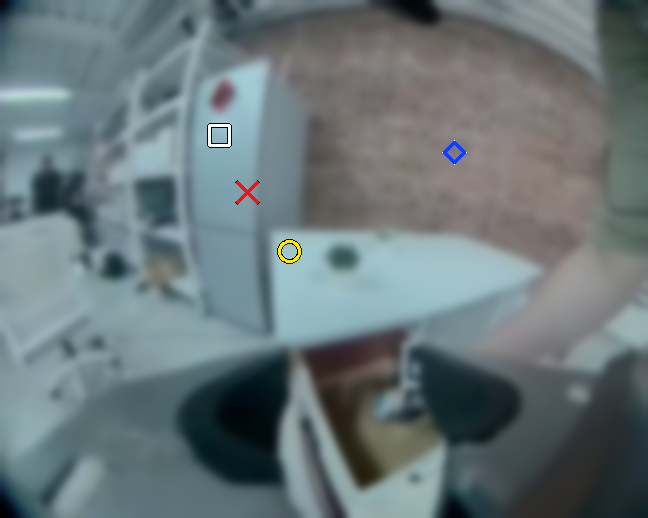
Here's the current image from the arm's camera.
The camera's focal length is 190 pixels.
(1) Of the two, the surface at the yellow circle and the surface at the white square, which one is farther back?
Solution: the surface at the white square
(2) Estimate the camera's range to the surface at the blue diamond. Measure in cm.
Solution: ~87.7 cm
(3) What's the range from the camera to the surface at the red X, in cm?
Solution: ~81.8 cm
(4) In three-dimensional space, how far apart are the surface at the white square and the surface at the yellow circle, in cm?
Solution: ~73.9 cm
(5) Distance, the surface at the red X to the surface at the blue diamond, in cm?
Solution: ~121.0 cm
